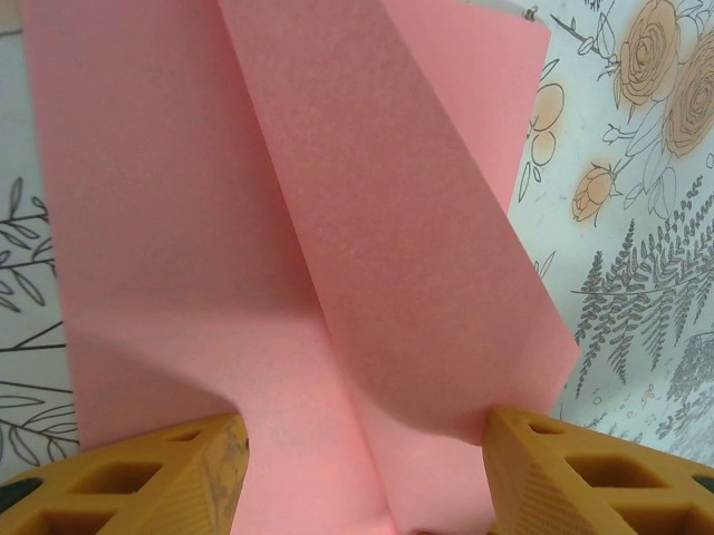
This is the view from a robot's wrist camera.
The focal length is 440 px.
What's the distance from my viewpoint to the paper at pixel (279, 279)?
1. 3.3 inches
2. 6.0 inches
1.

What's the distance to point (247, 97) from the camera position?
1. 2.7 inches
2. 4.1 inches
1.

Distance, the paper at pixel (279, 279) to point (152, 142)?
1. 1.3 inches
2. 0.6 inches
1.

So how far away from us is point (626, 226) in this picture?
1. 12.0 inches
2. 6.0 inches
2.

